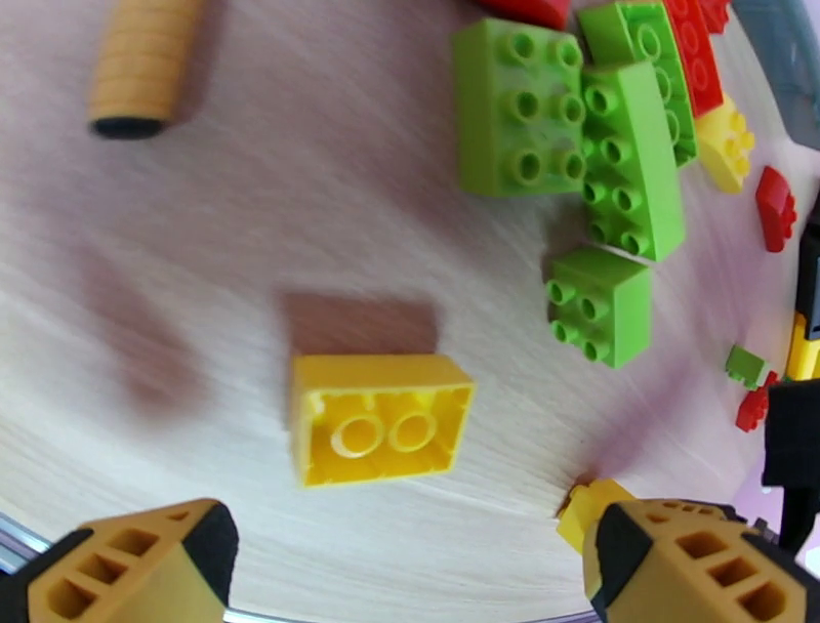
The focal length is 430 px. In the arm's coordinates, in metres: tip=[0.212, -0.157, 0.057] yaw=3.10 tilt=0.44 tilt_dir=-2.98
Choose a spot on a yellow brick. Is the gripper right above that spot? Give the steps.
Yellow brick: at (371, 416)
Where the gripper would land: (375, 458)
Offset right in the image ≈ 0.000 m
Offset up in the image ≈ 0.014 m
Image right, in the arm's axes = (cos(yaw), sin(yaw)) = (cos(3.10), sin(3.10)) = (-0.999, 0.042)
Image up, in the arm's axes = (-sin(yaw), cos(yaw)) = (-0.042, -0.999)
Move = offset right · image right + offset up · image up = 0.000 · (-0.999, 0.042) + 0.014 · (-0.042, -0.999) = (-0.001, -0.014) m
Goal = tip + move = (0.212, -0.157) + (-0.001, -0.014) = (0.211, -0.171) m
Distance to move = √((-0.001)² + (-0.014)²) = 0.014 m
Lined up (within 0.02 m)? 0.014 < 0.02, so yes
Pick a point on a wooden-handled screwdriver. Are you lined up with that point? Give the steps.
Wooden-handled screwdriver: at (149, 40)
Where the gripper would land: (375, 458)
Offset right in the image ≈ -0.046 m
Offset up in the image ≈ 0.108 m
Image right, in the arm's axes = (cos(yaw), sin(yaw)) = (cos(3.10), sin(3.10)) = (-0.999, 0.042)
Image up, in the arm's axes = (-sin(yaw), cos(yaw)) = (-0.042, -0.999)
Move = offset right · image right + offset up · image up = -0.046 · (-0.999, 0.042) + 0.108 · (-0.042, -0.999) = (0.041, -0.110) m
Goal = tip + move = (0.212, -0.157) + (0.041, -0.110) = (0.253, -0.267) m
Distance to move = √(0.041² + (-0.110)²) = 0.117 m
Lined up (within 0.02 m)? 0.117 ≥ 0.02, so no
